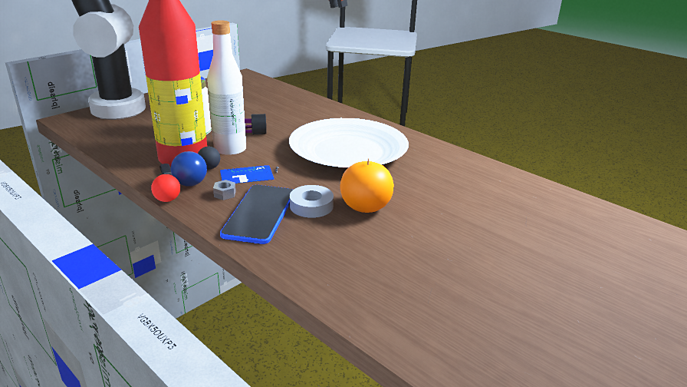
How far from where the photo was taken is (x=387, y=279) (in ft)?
2.365

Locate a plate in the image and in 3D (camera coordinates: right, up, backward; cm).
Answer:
(348, 142), at (1.0, 9.9, -107.8)

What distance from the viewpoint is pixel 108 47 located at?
1083 millimetres

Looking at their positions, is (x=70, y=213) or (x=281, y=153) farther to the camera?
(x=70, y=213)

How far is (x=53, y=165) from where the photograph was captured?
124.5cm

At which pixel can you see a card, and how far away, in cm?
(248, 174), 95.7 cm

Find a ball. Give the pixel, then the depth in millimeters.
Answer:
(165,187), 846 millimeters

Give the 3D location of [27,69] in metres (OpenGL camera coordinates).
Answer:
(-0.642, 0.252, -1.136)

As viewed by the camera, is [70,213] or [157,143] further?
[70,213]

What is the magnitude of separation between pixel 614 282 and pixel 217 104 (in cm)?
68.3

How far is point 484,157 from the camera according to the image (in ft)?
3.441

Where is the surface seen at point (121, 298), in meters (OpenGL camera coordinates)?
(-0.092, -0.043, -0.230)

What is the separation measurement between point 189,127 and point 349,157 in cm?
28.5

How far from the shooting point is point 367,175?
32.27 inches

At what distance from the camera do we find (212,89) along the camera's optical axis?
969mm

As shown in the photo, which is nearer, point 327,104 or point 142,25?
point 142,25

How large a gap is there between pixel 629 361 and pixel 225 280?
4.482 feet

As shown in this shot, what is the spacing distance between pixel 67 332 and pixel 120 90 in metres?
0.971

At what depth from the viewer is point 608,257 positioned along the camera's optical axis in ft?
2.550

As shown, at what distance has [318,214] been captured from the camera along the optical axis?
2.770 ft
